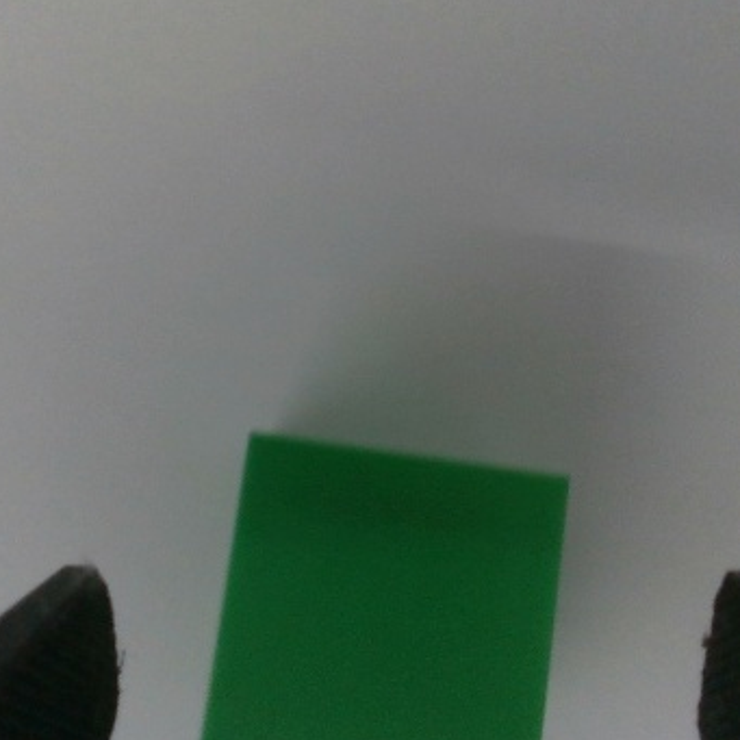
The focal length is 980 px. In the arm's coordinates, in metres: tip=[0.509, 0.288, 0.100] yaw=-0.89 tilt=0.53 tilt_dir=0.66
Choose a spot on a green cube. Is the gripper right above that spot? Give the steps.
Green cube: at (383, 669)
Where the gripper would land: (400, 622)
Gap right in the image ~ -0.003 m
Gap up in the image ~ -0.007 m
Image right, in the arm's axes = (cos(yaw), sin(yaw)) = (cos(-0.89), sin(-0.89)) = (0.629, -0.777)
Image up, in the arm's axes = (-sin(yaw), cos(yaw)) = (0.777, 0.629)
Move = gap right * image right + gap up * image up = -0.003 * (0.629, -0.777) + (-0.007) * (0.777, 0.629) = (-0.007, -0.002) m
Target = tip + move = (0.509, 0.288) + (-0.007, -0.002) = (0.502, 0.286) m
Length of the move = sqrt((-0.007)**2 + (-0.002)**2) = 0.007 m
Lined up (within 0.02 m)? 0.007 < 0.02, so yes
